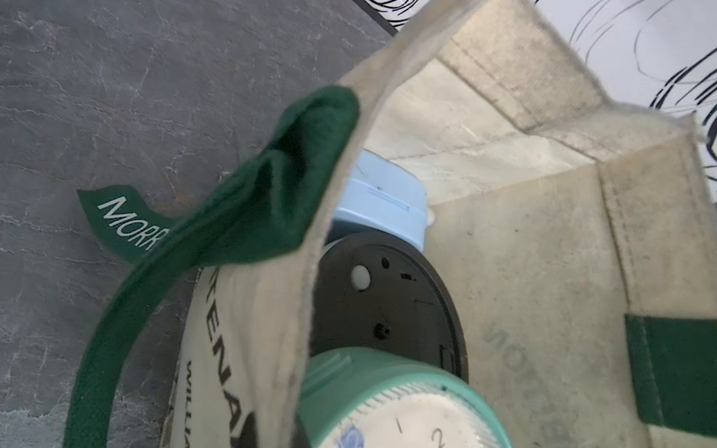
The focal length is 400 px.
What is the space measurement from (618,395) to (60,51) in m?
0.36

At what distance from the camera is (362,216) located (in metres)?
0.21

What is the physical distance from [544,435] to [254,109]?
0.28 meters

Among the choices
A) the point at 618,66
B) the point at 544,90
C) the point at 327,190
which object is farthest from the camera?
the point at 618,66

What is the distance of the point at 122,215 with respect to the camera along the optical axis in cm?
23.1

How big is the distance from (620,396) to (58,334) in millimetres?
289

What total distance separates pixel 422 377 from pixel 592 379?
0.318ft

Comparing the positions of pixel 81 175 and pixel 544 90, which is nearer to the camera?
pixel 544 90

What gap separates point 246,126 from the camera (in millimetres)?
320

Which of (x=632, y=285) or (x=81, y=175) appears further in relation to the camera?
(x=81, y=175)

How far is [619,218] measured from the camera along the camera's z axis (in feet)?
0.66

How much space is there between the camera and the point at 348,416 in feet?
0.46

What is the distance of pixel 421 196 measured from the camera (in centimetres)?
24.5

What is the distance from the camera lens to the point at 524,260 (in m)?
0.23

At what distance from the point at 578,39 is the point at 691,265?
410 millimetres

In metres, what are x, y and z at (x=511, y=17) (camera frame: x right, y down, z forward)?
(0.042, -0.056, 0.122)

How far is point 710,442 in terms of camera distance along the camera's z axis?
0.603 feet

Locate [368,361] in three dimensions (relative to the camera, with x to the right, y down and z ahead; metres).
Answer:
(0.002, 0.049, 0.160)

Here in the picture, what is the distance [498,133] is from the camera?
18.1 cm

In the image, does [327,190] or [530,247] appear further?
[530,247]

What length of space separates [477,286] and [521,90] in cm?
12.4

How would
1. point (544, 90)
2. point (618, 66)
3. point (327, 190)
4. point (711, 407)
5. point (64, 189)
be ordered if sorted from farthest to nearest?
point (618, 66) > point (64, 189) > point (711, 407) > point (544, 90) > point (327, 190)

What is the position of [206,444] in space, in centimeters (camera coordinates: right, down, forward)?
(-3.3, 4.5, 8.3)
